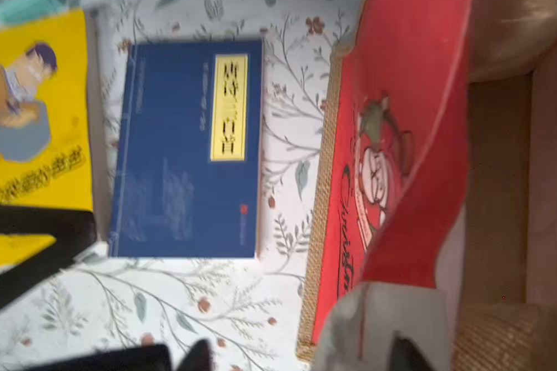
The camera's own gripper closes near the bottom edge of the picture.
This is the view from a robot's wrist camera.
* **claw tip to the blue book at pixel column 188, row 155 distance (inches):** 10.2
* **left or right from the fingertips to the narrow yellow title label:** left
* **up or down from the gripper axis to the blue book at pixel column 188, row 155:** down
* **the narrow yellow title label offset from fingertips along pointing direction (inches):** 10.6
